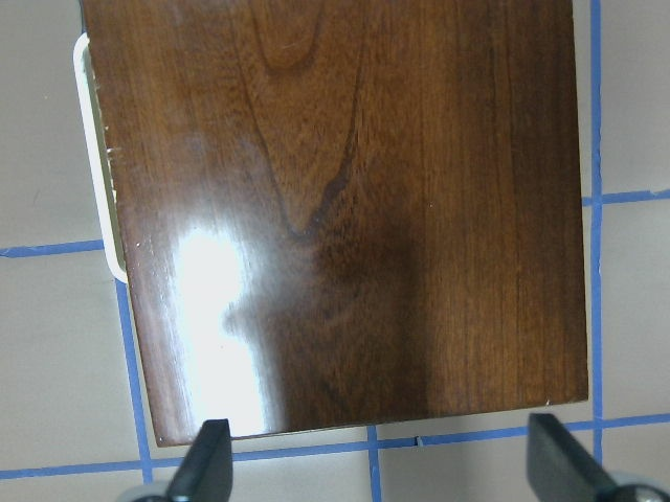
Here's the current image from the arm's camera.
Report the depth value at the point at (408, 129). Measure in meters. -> 0.261 meters
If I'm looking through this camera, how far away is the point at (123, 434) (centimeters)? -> 53.0 centimeters
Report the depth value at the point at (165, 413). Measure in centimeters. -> 28.3 centimeters
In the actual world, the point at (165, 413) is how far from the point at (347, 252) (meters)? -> 0.141 meters
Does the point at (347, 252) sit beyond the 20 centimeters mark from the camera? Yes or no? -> Yes
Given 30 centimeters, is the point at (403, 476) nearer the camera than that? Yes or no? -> No
